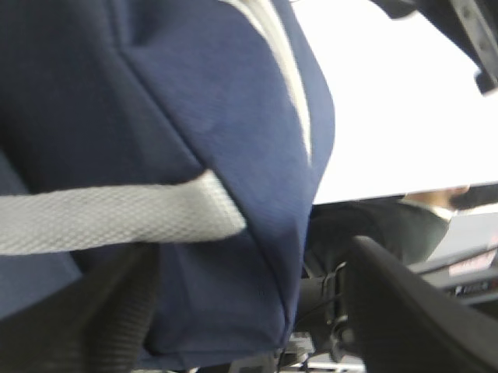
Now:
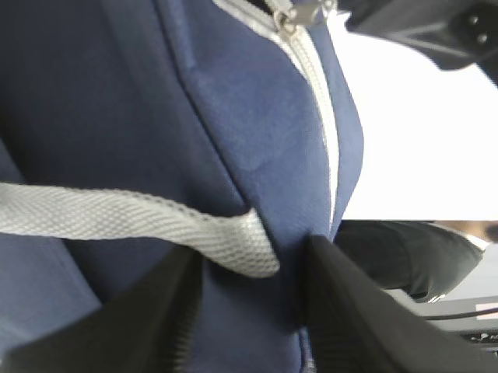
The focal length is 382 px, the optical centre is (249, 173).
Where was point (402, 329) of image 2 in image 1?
on the gripper
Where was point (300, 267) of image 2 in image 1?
moved
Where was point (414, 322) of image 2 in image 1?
on the gripper
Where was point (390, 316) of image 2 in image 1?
on the gripper
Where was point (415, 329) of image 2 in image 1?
on the gripper
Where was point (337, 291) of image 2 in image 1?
on the gripper
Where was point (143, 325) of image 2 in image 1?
on the gripper
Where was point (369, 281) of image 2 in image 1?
on the gripper
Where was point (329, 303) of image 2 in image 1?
on the gripper
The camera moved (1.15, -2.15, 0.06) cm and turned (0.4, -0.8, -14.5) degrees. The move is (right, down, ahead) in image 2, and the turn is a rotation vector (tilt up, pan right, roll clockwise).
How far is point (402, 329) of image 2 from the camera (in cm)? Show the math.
Same point in image 1: it moves with the camera, so can't triangulate
Estimated depth ≈ 6.9 cm
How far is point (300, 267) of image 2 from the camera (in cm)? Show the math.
Same point in image 1: it moved, so can't triangulate
Estimated depth ≈ 11.4 cm
